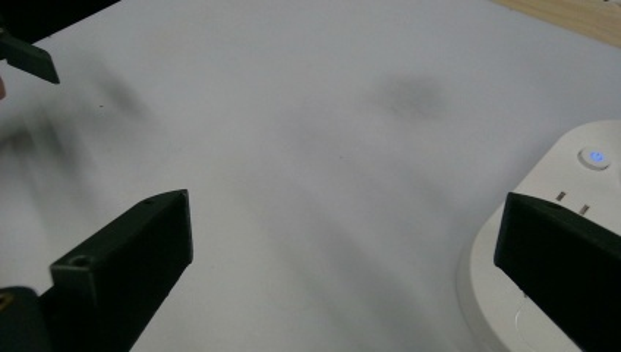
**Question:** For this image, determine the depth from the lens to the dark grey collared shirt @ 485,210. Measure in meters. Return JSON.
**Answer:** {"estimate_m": null}

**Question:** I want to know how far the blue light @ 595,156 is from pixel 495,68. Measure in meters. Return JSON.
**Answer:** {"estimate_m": 0.122}

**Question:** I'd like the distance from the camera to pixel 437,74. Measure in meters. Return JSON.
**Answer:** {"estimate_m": 0.288}

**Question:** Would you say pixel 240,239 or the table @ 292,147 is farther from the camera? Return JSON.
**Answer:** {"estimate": "table @ 292,147"}

